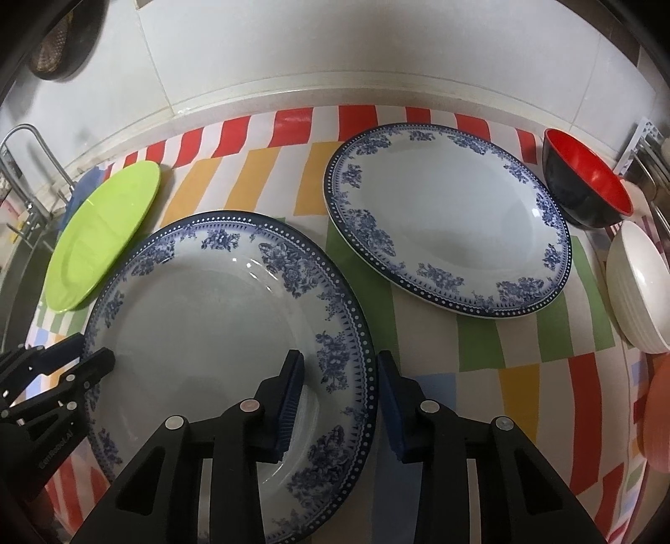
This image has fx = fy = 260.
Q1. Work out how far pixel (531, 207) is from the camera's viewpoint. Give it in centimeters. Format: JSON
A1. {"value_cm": 18.1}

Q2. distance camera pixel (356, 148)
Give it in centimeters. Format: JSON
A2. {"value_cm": 20.7}

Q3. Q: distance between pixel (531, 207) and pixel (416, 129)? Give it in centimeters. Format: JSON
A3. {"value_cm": 14.0}

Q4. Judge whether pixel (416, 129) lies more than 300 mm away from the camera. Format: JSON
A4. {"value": false}

